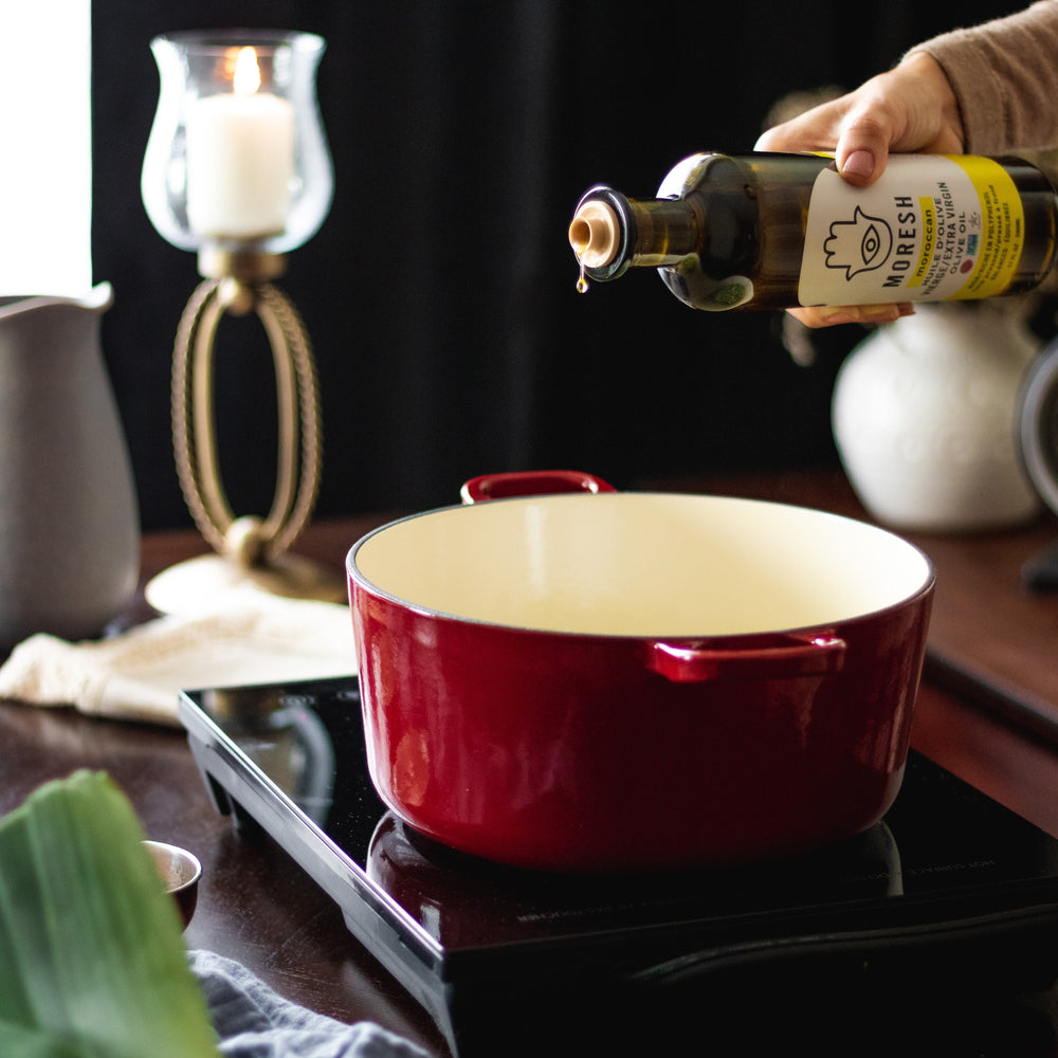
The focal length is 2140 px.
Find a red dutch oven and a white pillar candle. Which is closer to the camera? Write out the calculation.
Red dutch oven: pixel (635, 675), depth ≈ 79.0 cm
White pillar candle: pixel (239, 158), depth ≈ 132.6 cm
Depths: 79.0 < 132.6
Closer: red dutch oven
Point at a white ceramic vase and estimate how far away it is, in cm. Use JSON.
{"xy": [937, 419], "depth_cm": 145.5}
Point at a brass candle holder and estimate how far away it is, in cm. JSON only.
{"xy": [242, 242], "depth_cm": 134.5}
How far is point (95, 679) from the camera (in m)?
1.11
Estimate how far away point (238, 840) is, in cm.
97.3
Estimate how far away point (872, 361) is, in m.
1.50
